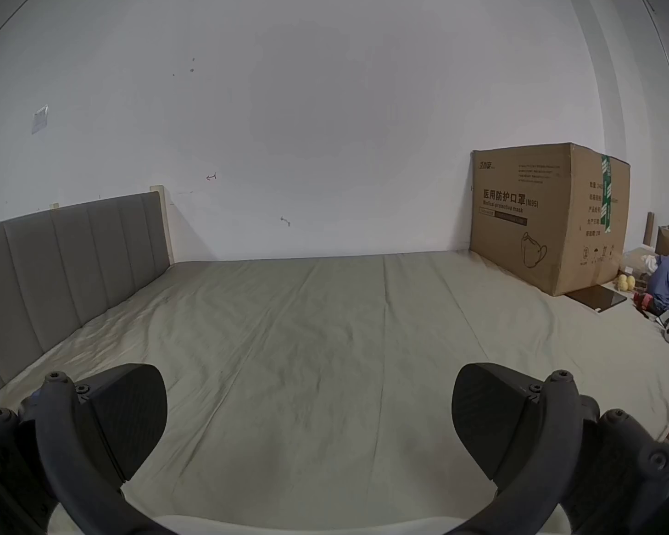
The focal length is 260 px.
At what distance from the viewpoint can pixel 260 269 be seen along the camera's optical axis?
103.0 cm

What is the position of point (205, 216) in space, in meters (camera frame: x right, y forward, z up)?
(-0.599, 1.096, 0.231)

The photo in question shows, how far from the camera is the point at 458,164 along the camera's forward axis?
3.633 feet

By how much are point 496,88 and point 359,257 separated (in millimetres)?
1146

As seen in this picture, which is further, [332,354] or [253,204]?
[253,204]

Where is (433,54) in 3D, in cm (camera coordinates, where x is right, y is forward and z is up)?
(50.2, 89.6, 98.2)

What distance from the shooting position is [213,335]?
0.573 metres

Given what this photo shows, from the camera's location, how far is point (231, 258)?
117.2cm

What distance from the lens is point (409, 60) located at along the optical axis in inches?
35.80

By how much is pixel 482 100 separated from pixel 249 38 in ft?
3.820

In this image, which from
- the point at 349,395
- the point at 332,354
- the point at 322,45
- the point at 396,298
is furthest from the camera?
the point at 322,45

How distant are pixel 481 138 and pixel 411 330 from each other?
1.057 meters

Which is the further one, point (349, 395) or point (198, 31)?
point (198, 31)

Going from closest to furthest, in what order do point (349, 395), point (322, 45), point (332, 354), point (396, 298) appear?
point (349, 395) → point (332, 354) → point (396, 298) → point (322, 45)

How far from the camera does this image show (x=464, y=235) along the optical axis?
1234mm

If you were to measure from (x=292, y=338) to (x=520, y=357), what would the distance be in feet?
1.677

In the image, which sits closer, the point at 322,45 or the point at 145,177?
the point at 322,45

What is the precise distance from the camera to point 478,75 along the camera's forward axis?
936 mm

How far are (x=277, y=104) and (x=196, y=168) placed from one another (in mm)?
474

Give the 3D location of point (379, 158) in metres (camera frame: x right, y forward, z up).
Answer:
(0.206, 1.076, 0.475)

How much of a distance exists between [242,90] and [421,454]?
1320 mm

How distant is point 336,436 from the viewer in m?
0.339

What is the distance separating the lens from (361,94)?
3.167 ft
